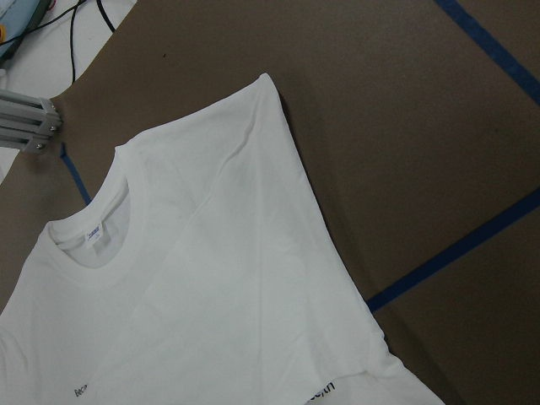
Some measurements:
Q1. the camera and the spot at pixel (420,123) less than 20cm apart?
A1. Nope.

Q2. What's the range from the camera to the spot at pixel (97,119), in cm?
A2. 46.1cm.

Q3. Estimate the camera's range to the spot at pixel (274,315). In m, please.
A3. 0.337m.

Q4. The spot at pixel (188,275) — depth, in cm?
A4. 39.1cm.

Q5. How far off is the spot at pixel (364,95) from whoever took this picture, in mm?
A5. 316mm.

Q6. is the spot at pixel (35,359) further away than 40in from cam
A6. Nope.

